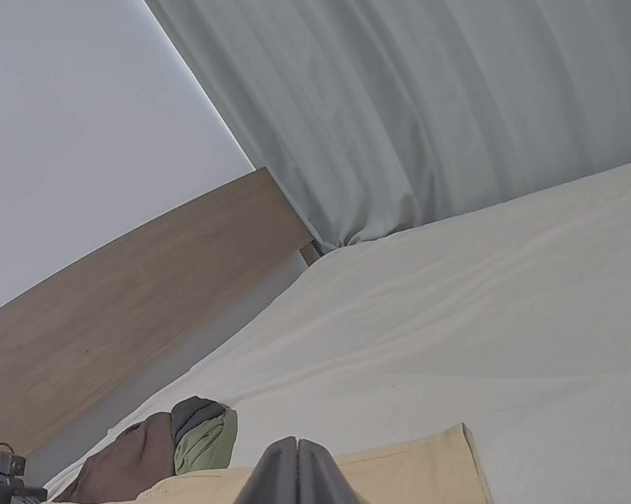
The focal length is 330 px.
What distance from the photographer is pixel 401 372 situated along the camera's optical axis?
0.45 m

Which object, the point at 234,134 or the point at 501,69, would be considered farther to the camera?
the point at 234,134

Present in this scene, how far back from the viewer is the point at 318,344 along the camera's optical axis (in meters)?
0.67

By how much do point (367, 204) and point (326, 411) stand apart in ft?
2.96

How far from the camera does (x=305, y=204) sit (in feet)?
4.59

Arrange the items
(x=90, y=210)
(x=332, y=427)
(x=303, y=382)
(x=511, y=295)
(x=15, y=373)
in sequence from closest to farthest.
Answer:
(x=332, y=427)
(x=511, y=295)
(x=303, y=382)
(x=15, y=373)
(x=90, y=210)

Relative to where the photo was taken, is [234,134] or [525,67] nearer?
[525,67]

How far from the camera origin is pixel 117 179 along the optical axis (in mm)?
1067

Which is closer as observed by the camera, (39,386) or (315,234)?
(39,386)

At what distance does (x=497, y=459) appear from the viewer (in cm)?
24.2

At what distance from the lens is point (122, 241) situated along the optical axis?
3.228 feet

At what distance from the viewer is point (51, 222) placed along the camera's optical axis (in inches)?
35.00

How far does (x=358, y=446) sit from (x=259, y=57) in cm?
130.0

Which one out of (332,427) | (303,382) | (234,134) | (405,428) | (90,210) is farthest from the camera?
(234,134)

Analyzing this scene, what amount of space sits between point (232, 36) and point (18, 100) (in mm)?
864

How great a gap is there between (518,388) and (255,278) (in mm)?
1040

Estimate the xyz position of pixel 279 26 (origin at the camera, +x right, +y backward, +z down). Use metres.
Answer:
(-0.116, -1.036, -0.807)

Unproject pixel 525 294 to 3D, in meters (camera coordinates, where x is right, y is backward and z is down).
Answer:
(0.320, -0.447, 0.061)

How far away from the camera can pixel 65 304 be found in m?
0.82

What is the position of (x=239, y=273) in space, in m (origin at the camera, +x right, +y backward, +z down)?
(-0.287, -1.205, 0.082)

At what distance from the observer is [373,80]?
97.5cm

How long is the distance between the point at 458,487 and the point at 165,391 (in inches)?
32.29

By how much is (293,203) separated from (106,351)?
928 millimetres
